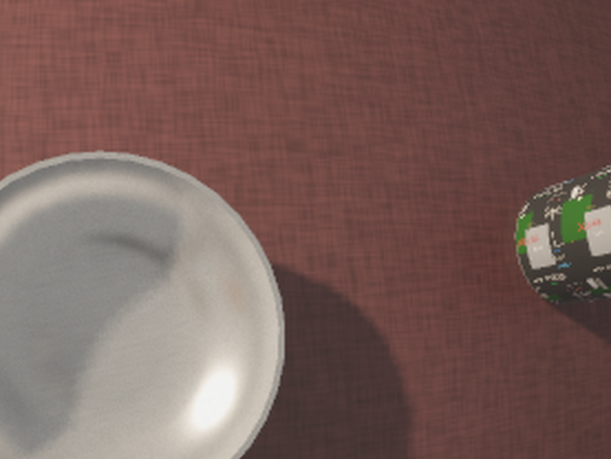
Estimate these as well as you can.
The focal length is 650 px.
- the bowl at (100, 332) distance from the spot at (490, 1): 342 millimetres.
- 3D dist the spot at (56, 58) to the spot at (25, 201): 87 millimetres.
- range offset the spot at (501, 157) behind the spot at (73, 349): 124 millimetres.
